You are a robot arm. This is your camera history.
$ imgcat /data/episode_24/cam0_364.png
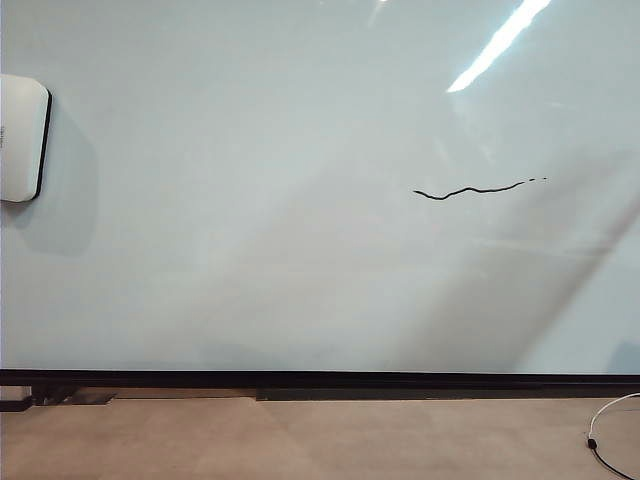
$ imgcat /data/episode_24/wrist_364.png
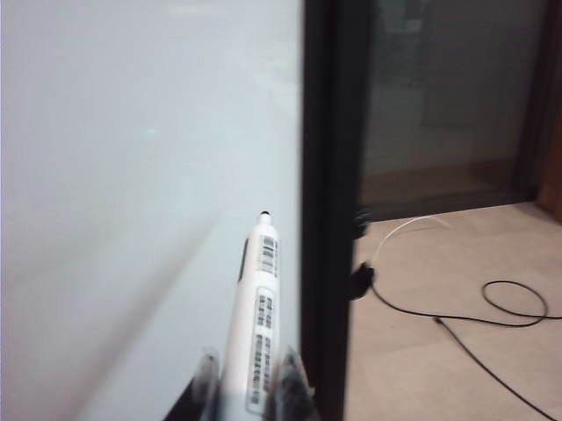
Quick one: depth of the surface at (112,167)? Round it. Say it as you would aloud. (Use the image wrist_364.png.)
nine inches
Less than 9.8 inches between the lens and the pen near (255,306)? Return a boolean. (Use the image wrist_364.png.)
true
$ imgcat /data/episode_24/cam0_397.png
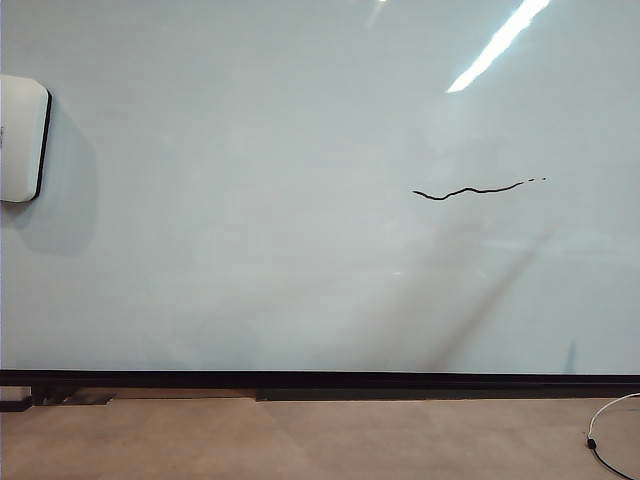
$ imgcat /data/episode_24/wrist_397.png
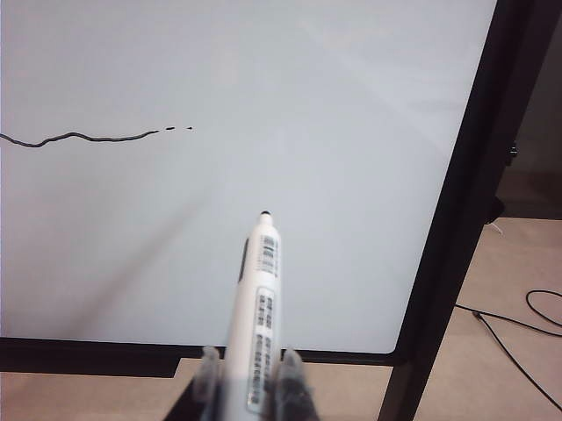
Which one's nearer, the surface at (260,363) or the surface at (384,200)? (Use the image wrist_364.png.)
the surface at (260,363)
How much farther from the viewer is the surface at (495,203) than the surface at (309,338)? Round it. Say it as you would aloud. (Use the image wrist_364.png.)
ninety-seven inches
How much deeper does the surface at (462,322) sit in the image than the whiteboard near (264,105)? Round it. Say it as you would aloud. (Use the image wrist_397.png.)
fifty-one inches
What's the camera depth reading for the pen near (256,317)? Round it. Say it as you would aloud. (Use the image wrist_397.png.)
four inches
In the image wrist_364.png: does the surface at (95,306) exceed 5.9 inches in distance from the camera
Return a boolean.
true
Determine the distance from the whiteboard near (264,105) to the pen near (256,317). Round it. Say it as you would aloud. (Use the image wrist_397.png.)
eight inches
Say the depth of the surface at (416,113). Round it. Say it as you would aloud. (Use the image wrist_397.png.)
twelve inches
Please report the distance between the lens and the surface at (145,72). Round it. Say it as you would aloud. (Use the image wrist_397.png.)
eleven inches
